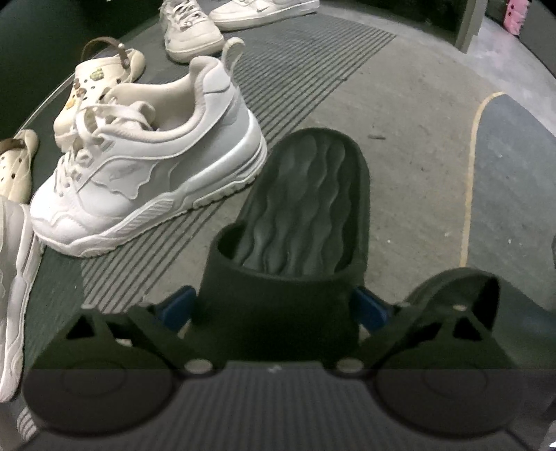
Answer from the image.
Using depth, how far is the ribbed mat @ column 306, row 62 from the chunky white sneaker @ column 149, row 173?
26.8 centimetres.
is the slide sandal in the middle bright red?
No, the slide in the middle is black or very dark.
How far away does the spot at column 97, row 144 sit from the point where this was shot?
16.3 centimetres.
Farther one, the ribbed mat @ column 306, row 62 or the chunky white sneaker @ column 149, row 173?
The ribbed mat.
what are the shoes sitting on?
They're on a grey floor with a dark ribbed mat covering part of it.
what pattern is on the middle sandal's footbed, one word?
Wavy
